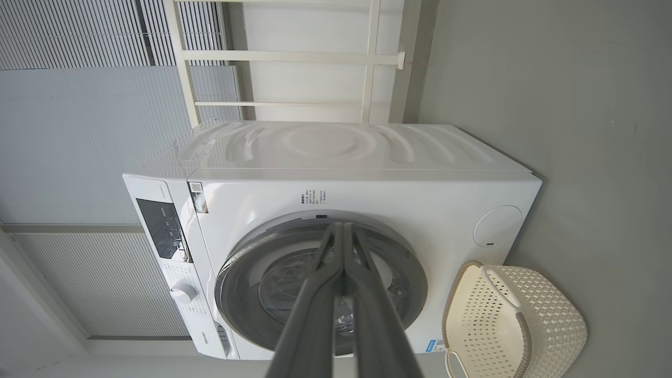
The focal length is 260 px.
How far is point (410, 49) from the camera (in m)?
1.067
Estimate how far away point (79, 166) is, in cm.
139.8
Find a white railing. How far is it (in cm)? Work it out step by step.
Position in the image: (369, 59)
Endpoints: (176, 63), (404, 57)
Apparent span = sqrt((404 - 176)**2 + (63 - 57)**2) = 228 px
Real span ~ 94.9 cm
Depth = focal length * real span / apparent span = 260 * 94.9 / 228 = 108.2 cm
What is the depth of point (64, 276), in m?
1.783
